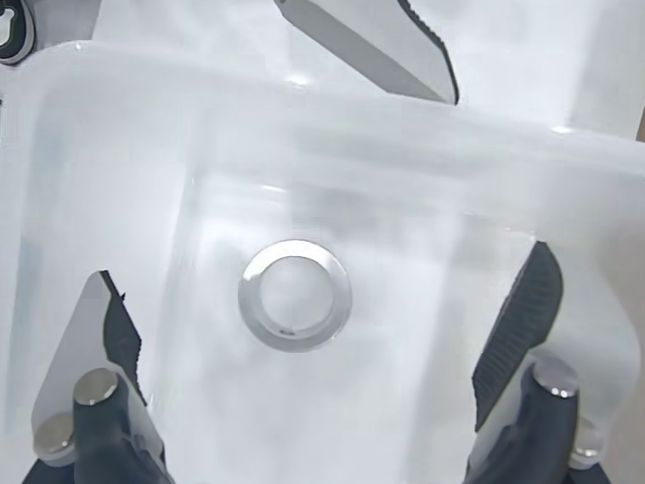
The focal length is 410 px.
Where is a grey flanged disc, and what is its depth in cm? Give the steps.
Location: (284, 338)
Edge pixels: (254, 256), (334, 335)
Span in the image = sqrt((334 - 254)**2 + (335 - 256)**2) = 112 px
Real span ~ 5.2 cm
Depth = focal length * real span / span in the image = 410 * 5.2 / 112 = 19.0 cm
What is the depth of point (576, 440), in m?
0.07
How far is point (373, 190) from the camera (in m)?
0.19
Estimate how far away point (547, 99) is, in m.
0.19
